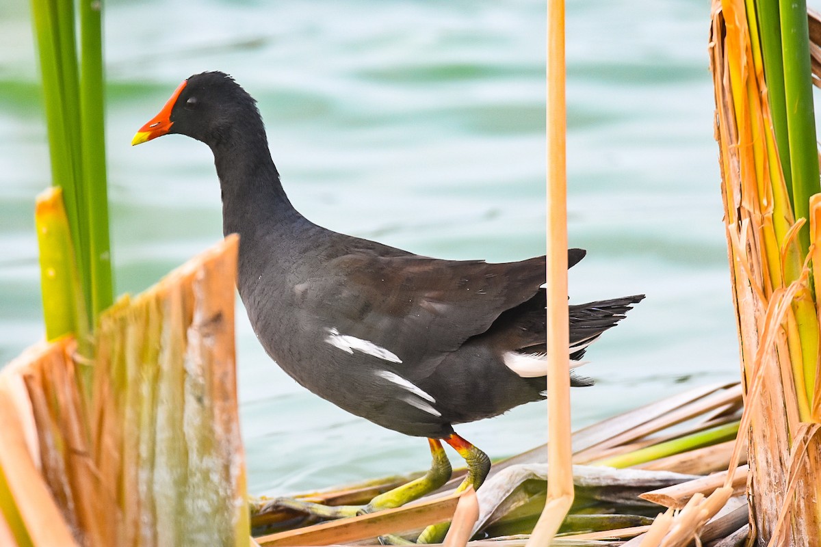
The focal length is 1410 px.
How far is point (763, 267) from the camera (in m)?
0.682
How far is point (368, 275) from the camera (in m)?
0.795
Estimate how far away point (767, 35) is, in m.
0.649
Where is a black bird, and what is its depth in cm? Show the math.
Pixel: (374, 301)
Edges: (144, 126), (518, 404)
Size in pixels = √((518 − 144)² + (404 − 126)²) = 466 px
Actual size ≈ 26.0 cm
Distance = focal length × actual size / size in pixels = 1410 × 26.0 / 466 = 78.7 cm
